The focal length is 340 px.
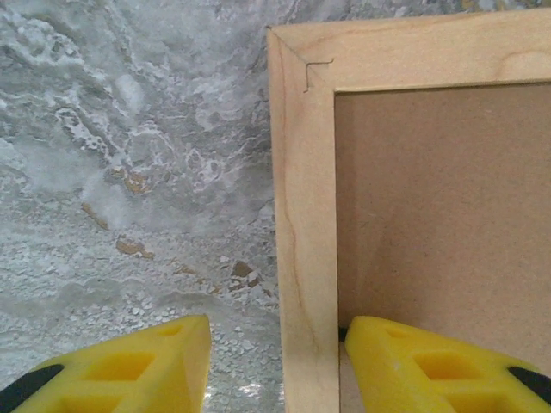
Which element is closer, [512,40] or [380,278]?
[512,40]

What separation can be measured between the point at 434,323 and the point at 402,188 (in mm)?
42

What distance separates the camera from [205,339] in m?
0.089

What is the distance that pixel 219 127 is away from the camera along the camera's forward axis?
0.095 metres

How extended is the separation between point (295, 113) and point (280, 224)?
3.1 cm

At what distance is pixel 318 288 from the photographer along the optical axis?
98 mm

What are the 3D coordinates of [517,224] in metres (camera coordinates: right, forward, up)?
(0.067, 0.093, -0.005)

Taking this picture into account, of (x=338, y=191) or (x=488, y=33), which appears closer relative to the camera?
(x=488, y=33)

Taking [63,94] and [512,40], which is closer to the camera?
[512,40]

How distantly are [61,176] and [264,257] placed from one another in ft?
0.212

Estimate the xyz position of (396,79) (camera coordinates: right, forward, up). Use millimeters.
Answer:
(27, 76, 29)

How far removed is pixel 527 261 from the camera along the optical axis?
9.5cm

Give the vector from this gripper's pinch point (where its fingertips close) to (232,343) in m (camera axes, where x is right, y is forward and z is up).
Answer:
(-0.016, 0.013, -0.008)

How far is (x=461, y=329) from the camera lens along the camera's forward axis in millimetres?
100

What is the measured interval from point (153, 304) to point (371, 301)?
2.63 inches

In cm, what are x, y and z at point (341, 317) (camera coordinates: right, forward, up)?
(1.9, 10.2, -3.4)

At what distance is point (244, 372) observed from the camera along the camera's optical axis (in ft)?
0.353

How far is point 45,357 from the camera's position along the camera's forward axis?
4.29 inches

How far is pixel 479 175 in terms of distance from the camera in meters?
0.091

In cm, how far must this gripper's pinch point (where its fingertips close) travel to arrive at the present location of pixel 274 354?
1.8

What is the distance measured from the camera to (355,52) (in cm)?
7.6

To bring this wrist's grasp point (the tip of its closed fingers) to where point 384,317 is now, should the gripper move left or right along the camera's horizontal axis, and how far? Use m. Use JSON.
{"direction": "right", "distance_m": 0.030}

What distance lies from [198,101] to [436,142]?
0.066 m
